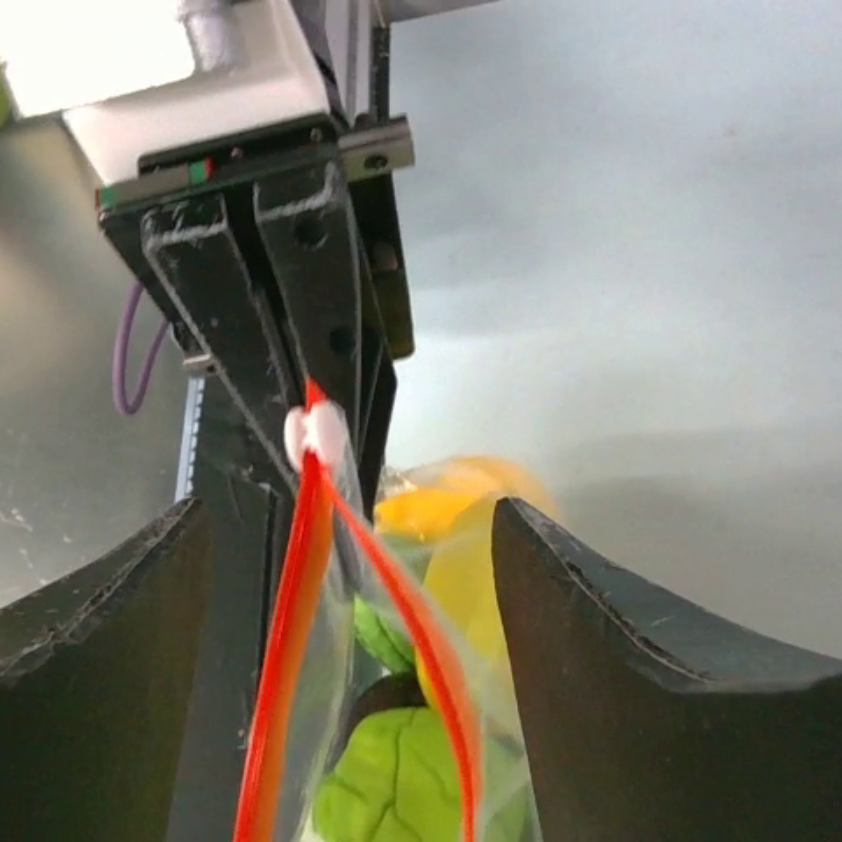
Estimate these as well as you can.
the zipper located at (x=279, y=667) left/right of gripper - Left
